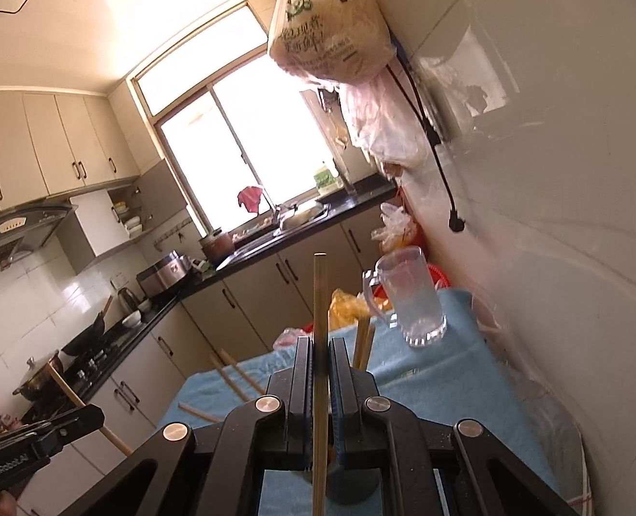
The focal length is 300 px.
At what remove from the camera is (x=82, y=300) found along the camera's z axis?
4.853ft

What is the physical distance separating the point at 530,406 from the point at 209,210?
227.0 centimetres

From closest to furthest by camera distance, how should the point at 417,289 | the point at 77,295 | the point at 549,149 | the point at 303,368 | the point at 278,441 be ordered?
the point at 278,441
the point at 303,368
the point at 549,149
the point at 417,289
the point at 77,295

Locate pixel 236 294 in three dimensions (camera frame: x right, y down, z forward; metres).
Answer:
(-0.471, 0.212, 1.660)

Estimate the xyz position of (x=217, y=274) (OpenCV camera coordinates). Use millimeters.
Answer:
(-576, 93, 1635)

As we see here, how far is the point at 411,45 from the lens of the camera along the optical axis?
1.289 ft

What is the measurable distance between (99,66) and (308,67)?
212.9cm

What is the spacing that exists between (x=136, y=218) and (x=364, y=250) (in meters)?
1.748

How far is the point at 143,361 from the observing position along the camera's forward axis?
1.222m

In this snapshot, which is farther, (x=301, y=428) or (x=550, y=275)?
(x=550, y=275)

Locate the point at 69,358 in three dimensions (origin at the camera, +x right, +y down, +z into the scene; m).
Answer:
(-1.366, 0.539, 1.131)

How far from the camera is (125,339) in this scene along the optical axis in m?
1.263

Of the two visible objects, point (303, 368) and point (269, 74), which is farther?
point (269, 74)

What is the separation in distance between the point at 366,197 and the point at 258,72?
4.180 ft

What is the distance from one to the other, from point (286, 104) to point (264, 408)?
2137 mm

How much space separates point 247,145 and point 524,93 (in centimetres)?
203.0

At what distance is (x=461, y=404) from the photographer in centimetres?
31.7

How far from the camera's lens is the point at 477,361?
0.367 m

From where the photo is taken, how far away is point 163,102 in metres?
1.919

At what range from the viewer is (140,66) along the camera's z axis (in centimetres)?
173.7

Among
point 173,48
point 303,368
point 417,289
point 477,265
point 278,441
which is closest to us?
point 278,441

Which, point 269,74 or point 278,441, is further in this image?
point 269,74

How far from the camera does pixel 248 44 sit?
174.6 cm
